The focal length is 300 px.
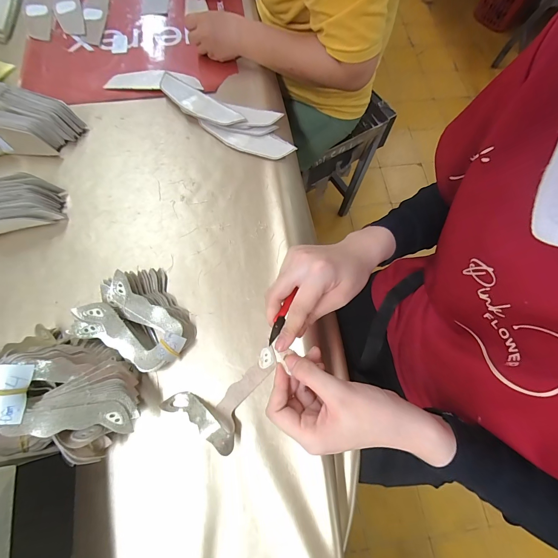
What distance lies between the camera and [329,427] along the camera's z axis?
0.24 m

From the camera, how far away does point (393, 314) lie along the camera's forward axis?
0.44m

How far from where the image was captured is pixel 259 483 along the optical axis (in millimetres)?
345

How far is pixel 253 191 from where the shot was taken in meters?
0.47

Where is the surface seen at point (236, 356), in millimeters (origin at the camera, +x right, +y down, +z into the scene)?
(-56, 101, 390)

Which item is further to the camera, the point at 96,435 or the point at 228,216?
the point at 228,216

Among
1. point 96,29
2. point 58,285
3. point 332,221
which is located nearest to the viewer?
point 58,285

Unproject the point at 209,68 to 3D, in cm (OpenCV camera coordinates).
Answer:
(-13.1, -39.6, 56.3)

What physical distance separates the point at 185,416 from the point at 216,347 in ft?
0.29

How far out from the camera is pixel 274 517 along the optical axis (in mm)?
334

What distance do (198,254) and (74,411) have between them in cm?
23.4

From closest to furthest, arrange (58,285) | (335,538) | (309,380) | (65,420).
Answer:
(309,380) < (65,420) < (335,538) < (58,285)

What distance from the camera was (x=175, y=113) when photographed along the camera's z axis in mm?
514

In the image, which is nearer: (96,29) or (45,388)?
(45,388)

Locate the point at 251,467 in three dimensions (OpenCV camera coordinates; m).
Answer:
(-0.032, 0.221, 0.351)

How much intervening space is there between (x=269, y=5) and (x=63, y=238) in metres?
0.53

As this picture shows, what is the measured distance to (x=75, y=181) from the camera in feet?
1.52

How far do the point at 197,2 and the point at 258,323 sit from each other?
68.9 centimetres

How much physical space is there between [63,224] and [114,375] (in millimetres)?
255

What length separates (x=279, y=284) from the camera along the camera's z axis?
286mm

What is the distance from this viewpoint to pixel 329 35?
0.45 metres

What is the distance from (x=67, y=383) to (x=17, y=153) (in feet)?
1.31

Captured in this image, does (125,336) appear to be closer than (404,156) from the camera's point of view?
Yes
